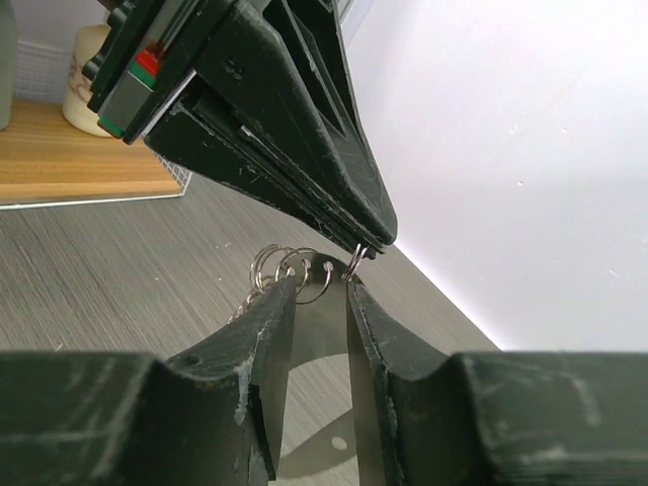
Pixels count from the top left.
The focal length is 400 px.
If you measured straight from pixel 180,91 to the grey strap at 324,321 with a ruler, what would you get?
About 10.3 centimetres, straight-line.
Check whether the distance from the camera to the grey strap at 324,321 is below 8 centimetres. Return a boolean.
False
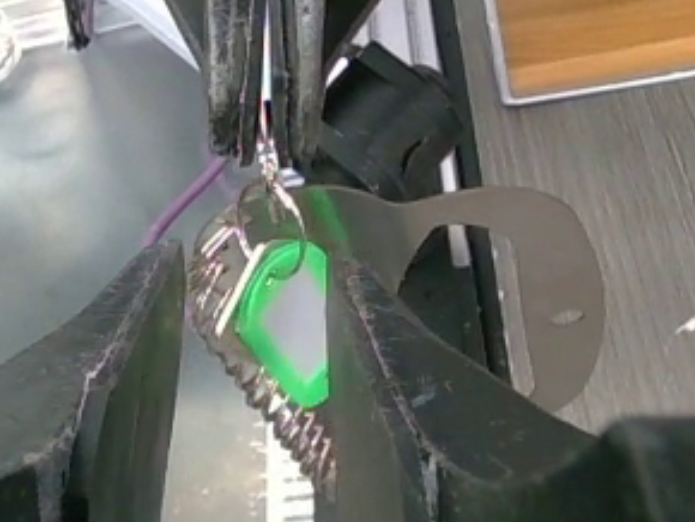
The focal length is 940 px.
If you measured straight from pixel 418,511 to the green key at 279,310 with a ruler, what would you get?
About 10.1 centimetres, straight-line.
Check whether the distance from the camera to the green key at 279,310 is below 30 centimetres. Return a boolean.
True
